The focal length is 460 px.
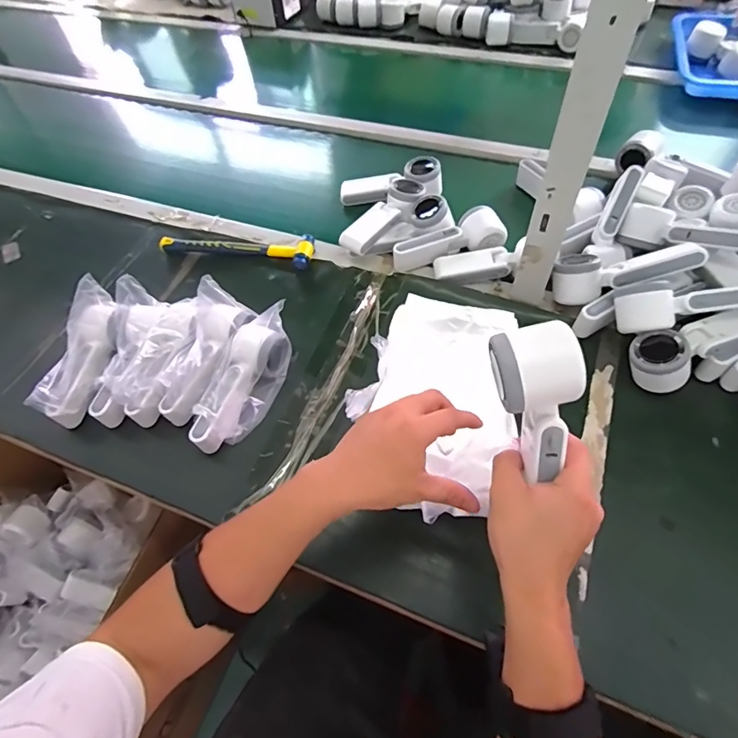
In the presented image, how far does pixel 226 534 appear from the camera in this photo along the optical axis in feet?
1.23

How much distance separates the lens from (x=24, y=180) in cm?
94.9

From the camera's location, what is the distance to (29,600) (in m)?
0.76

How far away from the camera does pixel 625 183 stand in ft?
2.05

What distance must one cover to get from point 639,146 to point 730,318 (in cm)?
36.4

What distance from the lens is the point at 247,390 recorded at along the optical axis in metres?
0.56

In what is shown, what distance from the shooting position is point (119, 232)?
793 millimetres

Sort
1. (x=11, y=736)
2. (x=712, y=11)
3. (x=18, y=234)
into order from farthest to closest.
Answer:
1. (x=712, y=11)
2. (x=18, y=234)
3. (x=11, y=736)

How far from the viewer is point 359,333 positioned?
0.62 meters

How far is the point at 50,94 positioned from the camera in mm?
1264

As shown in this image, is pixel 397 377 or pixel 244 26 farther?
pixel 244 26

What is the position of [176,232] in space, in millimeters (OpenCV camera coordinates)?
(-320, -228, 772)

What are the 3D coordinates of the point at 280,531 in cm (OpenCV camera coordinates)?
(-7.0, 12.8, 36.5)

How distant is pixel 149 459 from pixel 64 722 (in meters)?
0.32

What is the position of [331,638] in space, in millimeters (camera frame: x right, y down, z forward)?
(-49, 352, 606)

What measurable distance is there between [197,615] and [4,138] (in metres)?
1.53

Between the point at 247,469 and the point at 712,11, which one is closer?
the point at 247,469

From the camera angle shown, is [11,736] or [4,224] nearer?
[11,736]

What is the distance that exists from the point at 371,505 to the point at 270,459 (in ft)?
0.68

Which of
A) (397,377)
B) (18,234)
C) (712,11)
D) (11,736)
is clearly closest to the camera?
(11,736)

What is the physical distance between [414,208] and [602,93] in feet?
1.07

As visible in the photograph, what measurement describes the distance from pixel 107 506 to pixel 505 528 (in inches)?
29.17

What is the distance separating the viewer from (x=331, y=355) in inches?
24.37
